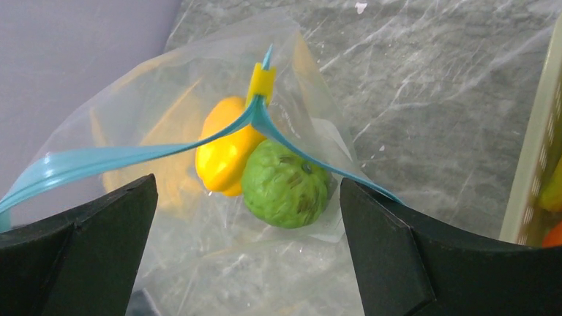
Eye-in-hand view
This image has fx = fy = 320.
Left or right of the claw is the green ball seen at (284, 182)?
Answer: Right
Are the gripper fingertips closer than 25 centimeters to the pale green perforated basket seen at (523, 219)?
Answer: Yes
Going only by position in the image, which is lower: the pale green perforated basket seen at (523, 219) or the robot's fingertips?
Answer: The pale green perforated basket seen at (523, 219)
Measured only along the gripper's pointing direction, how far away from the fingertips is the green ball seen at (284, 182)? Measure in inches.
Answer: ~2.0 inches
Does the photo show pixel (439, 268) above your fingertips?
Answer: No
